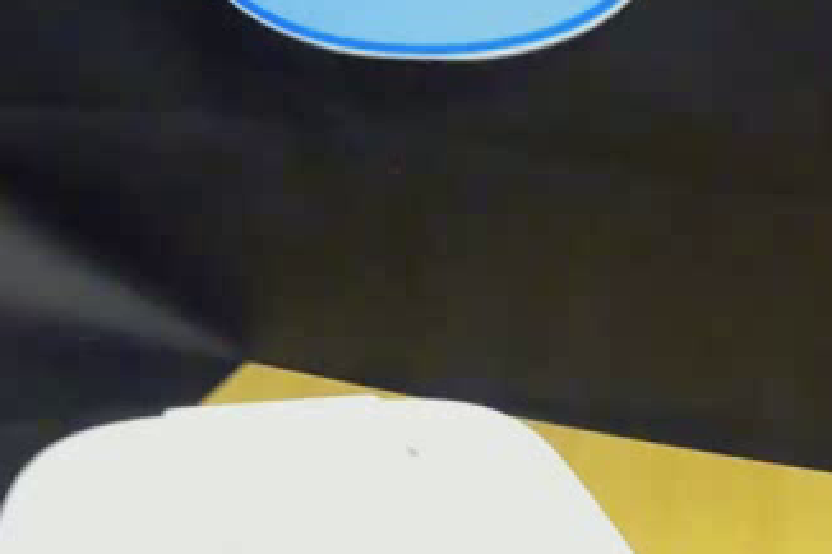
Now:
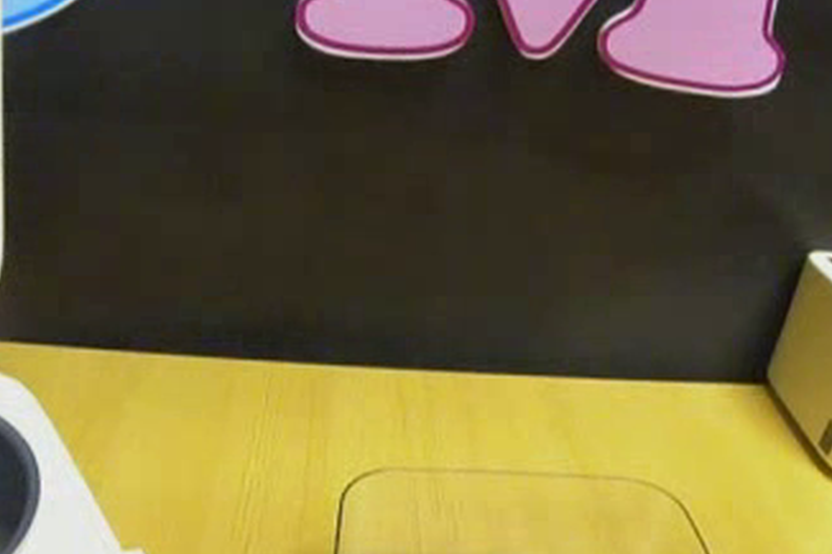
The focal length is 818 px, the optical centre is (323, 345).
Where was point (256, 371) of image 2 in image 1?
[707, 457]
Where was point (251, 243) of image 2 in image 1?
[750, 320]
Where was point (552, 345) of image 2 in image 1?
out of view
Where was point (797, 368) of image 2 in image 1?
out of view
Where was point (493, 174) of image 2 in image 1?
out of view
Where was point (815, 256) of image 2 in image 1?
out of view
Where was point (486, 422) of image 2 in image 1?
out of view
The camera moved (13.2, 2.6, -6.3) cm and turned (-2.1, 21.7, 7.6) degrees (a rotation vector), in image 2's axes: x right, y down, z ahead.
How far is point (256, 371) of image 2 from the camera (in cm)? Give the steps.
Same point in image 1: (707, 457)
Lens distortion: too large to triangulate
Estimated depth ~ 73.1 cm
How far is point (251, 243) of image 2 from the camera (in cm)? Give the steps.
Same point in image 1: (750, 320)
Lens distortion: too large to triangulate
Estimated depth ~ 62.6 cm
